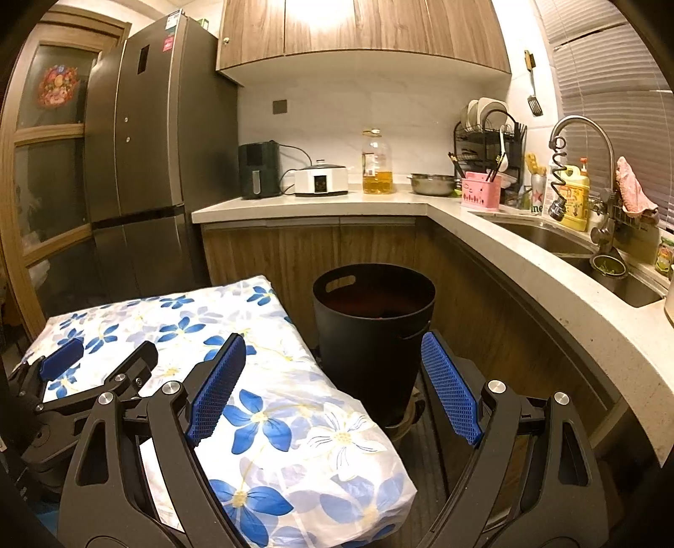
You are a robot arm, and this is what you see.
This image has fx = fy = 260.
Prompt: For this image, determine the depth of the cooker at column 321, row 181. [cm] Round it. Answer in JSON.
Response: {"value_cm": 113}

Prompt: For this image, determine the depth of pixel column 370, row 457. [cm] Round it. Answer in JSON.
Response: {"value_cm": 22}

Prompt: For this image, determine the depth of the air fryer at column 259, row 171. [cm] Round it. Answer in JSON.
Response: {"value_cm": 118}

